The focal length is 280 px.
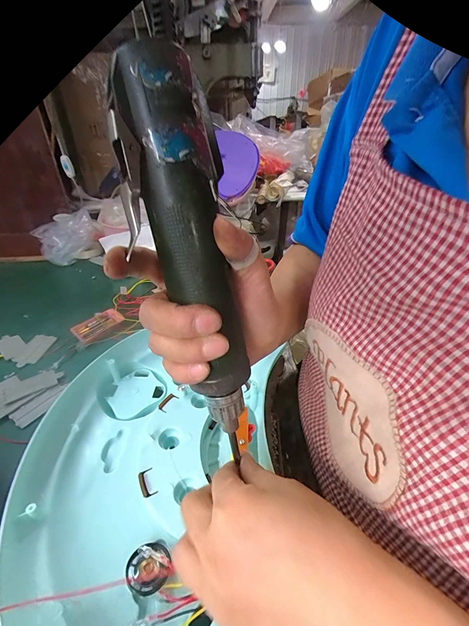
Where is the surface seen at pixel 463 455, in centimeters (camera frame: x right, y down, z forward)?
(9.4, 5.8, 11.4)

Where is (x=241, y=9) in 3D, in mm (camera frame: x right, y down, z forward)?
(31, -1398, 1286)

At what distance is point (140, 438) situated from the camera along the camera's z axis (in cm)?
26.4

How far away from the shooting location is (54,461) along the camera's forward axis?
231 millimetres

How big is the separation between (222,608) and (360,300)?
167 millimetres

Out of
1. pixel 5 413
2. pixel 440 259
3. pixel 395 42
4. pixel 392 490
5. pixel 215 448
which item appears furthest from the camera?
pixel 5 413

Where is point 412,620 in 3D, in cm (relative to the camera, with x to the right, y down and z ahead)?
(7.0, 12.0, 10.9)

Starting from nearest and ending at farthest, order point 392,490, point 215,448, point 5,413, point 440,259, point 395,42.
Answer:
point 440,259
point 392,490
point 395,42
point 215,448
point 5,413

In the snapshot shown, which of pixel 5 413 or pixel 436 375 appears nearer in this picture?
pixel 436 375

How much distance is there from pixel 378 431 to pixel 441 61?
0.641 ft

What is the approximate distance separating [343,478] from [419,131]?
0.708 ft

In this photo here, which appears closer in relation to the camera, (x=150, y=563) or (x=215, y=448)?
(x=150, y=563)

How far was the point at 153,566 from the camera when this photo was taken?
0.606 feet

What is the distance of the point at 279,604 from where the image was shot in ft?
0.404

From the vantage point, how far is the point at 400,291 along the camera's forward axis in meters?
0.140

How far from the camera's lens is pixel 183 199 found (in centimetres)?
14.2

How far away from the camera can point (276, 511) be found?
0.141 meters

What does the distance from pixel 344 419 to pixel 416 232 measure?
13.5 centimetres

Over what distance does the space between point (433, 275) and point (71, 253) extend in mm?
775

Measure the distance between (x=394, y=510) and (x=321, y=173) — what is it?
0.924 ft

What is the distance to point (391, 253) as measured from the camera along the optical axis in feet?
0.492

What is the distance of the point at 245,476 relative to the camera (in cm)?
18.9

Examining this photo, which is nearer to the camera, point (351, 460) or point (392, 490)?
point (392, 490)
